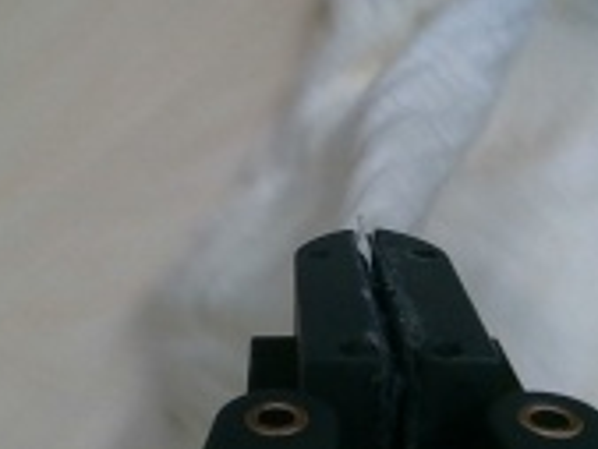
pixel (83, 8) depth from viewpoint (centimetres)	25.8
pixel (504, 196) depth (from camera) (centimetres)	21.6
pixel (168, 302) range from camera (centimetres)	19.3
